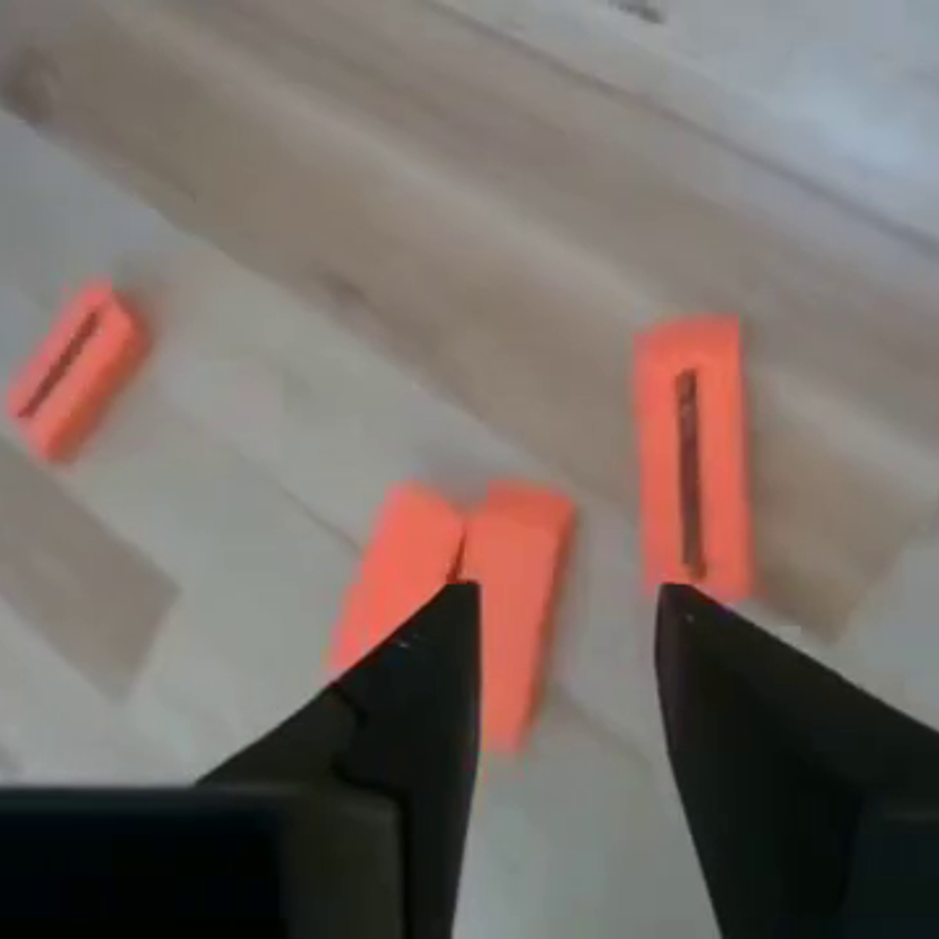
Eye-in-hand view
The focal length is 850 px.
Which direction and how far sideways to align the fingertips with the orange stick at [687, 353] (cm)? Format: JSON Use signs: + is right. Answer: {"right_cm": 3.0}
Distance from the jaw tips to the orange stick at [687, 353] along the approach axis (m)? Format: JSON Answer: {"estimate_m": 0.073}
